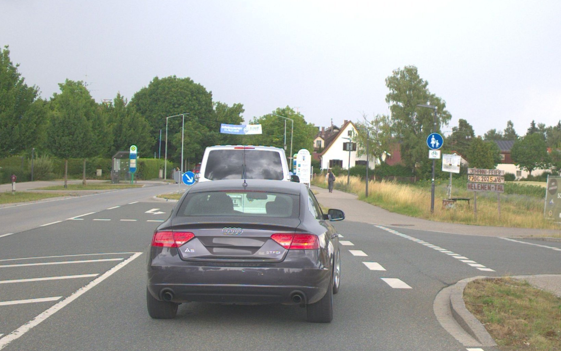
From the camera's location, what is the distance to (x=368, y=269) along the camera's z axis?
18.4 metres

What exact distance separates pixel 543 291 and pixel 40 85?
46558mm

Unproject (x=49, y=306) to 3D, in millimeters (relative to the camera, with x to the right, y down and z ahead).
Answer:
(-2498, 1402, 12682)

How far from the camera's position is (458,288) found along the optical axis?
15.6m

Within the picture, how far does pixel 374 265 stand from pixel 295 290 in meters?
8.89

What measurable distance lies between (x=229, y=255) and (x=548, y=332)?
292 centimetres

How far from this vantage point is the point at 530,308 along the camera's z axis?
1277 cm

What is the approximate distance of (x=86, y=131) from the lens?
7766cm

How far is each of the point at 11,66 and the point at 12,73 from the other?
0.43 meters

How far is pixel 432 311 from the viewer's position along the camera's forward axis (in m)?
12.8

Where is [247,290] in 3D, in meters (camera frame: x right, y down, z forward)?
(-0.29, 1.00, 10.36)

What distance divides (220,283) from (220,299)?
0.47 ft

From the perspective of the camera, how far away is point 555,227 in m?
37.7

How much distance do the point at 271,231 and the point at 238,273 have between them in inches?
18.6

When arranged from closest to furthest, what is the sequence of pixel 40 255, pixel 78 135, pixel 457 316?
pixel 457 316 < pixel 40 255 < pixel 78 135

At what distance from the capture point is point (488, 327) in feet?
35.6

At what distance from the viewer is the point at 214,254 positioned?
1050 cm

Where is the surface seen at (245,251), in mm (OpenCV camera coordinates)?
(-312, 678, 10560)

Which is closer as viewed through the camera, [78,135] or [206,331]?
[206,331]

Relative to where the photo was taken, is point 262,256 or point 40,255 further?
point 40,255

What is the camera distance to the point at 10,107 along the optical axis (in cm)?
5872

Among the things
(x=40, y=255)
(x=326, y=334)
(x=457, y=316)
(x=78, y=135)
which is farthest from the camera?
(x=78, y=135)

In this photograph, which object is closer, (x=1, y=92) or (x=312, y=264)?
(x=312, y=264)
